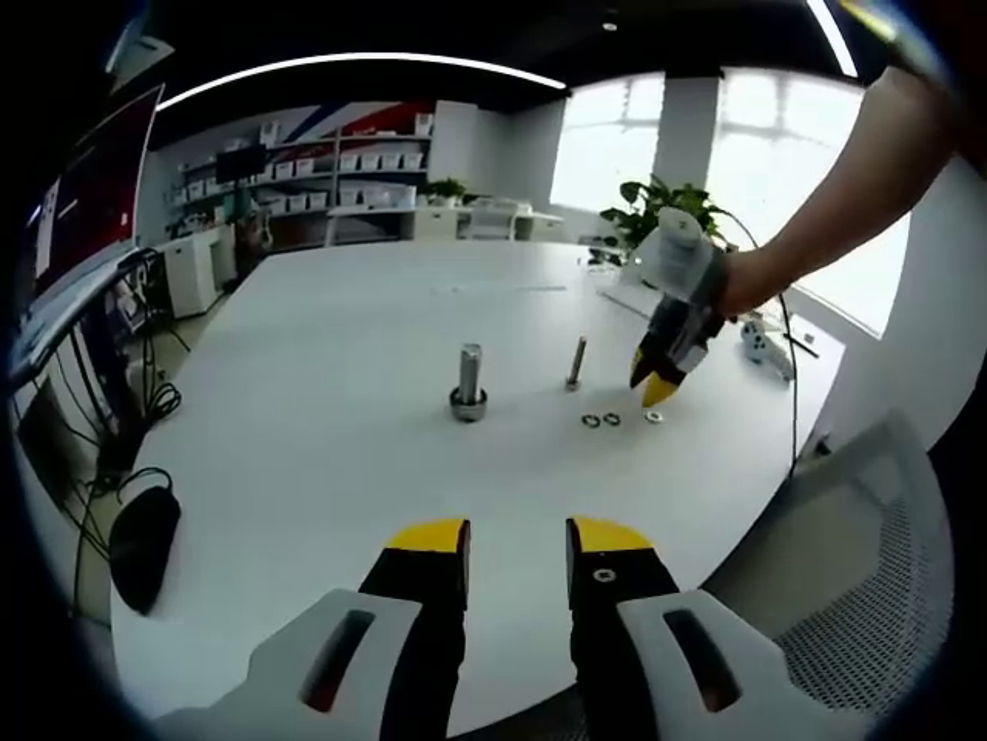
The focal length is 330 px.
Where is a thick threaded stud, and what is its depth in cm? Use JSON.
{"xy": [469, 378], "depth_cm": 28.1}
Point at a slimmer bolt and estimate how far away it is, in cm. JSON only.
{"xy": [576, 363], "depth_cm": 35.5}
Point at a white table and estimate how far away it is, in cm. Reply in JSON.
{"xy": [293, 448], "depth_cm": 22.8}
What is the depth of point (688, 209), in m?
0.819
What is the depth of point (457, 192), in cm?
295.6
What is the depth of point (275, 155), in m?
3.037
